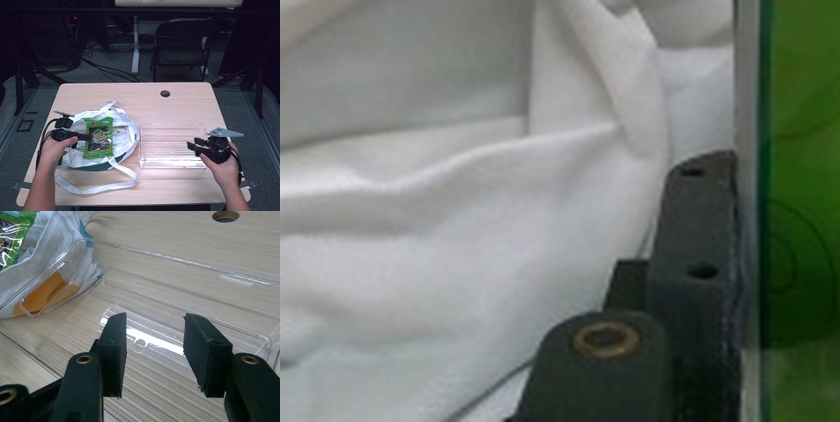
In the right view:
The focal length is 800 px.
Okay, how far behind the surface at (585, 390) does the bag at pixel (347, 97) sit, in millimeters? Spell it out.

Ninety-eight millimetres.

Which one is more distant from the lens: the surface at (819, 71) or the surface at (421, 119)?

The surface at (421, 119).

Give me the range from the camera to the surface at (640, 181). Give it in millimeters. Spell it out.

One hundred seventy-one millimetres.

What is the distance between the camera and the surface at (289, 313), in millimeters? Spell it out.

One hundred fifty-five millimetres.

Quick sanity check: the surface at (720, 277) more than 47 millimetres out from the camera? Answer yes or no.

Yes.

depth from camera for the surface at (373, 45)
Give it in millimeters. Spell it out.

One hundred sixty-eight millimetres.

